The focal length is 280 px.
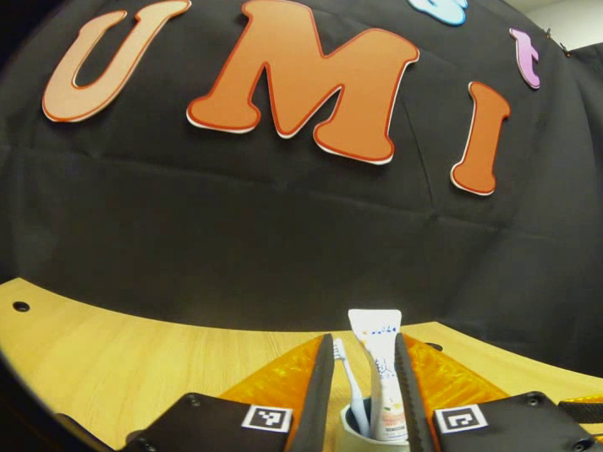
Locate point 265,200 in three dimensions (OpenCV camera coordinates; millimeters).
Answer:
(-66, -51, 479)

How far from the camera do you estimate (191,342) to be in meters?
0.444

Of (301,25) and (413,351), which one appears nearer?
(413,351)

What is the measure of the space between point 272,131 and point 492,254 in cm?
68.5

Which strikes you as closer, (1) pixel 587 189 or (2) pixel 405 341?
(2) pixel 405 341

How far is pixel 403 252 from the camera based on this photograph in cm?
56.4

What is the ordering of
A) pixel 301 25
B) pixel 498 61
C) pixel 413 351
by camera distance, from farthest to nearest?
1. pixel 498 61
2. pixel 301 25
3. pixel 413 351

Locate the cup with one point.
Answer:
[363,450]

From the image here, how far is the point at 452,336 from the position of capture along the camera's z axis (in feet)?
1.816

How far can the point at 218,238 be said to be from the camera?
47.6 cm

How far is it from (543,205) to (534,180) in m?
0.096

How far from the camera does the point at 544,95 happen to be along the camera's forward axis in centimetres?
56.7

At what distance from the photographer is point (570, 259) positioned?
0.521 meters

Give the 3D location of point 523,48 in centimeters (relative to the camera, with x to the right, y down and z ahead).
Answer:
(71.0, -72.7, 49.8)

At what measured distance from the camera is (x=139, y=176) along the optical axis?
1.342 feet

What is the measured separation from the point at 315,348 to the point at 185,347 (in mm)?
413

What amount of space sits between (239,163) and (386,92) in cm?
32.4

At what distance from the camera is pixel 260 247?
0.498 m
